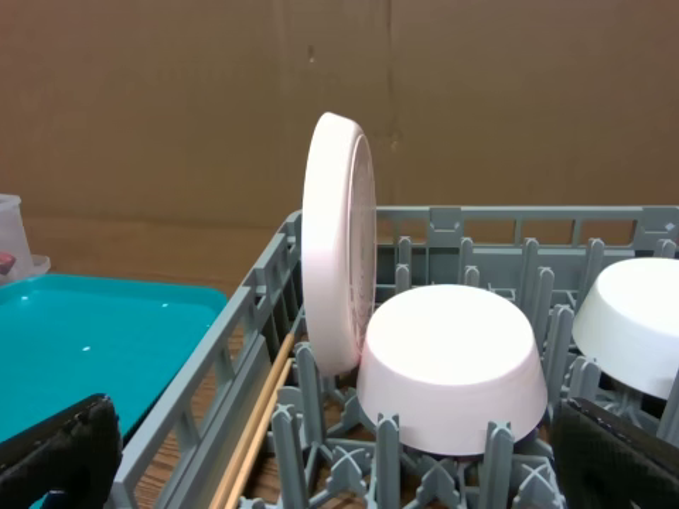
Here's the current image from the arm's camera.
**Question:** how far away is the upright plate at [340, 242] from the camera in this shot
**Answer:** About 25.1cm

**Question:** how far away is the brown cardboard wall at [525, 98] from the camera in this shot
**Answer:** About 51.8cm

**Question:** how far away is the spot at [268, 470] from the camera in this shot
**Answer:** About 29.7cm

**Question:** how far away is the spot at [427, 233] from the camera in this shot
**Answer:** About 44.6cm

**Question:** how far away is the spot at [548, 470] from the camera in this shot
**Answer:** About 27.0cm

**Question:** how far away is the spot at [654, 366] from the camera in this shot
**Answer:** About 27.4cm

